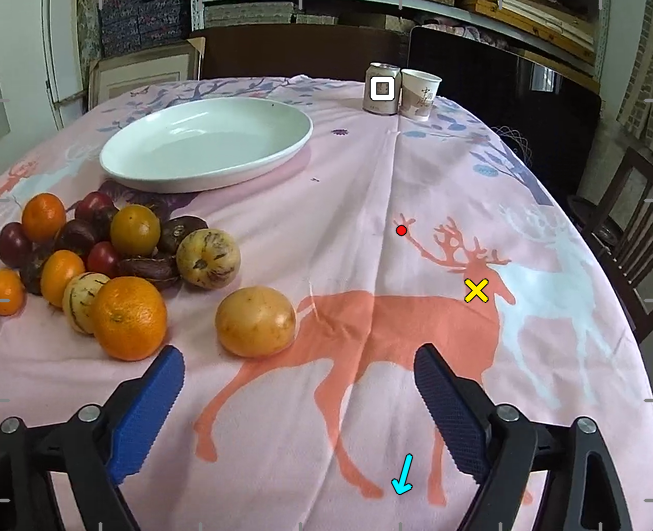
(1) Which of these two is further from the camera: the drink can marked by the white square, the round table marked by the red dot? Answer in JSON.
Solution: {"answer": "drink can"}
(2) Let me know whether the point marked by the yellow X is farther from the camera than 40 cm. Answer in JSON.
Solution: {"answer": false}
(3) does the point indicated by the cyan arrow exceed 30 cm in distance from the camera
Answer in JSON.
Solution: {"answer": false}
